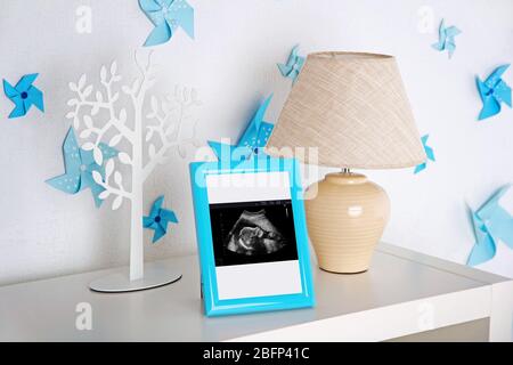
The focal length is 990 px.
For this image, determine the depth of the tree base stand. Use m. Roughly 1.35 meters.
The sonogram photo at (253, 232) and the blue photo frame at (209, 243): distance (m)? That's roughly 0.06 meters.
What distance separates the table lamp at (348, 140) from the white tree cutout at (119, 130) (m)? I'd say 0.31 meters.
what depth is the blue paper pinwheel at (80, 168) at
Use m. 1.40 meters.
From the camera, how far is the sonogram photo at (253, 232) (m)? The camera is 1.29 meters from the sonogram photo at (253, 232).
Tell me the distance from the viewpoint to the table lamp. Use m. Its depth is about 1.31 meters.
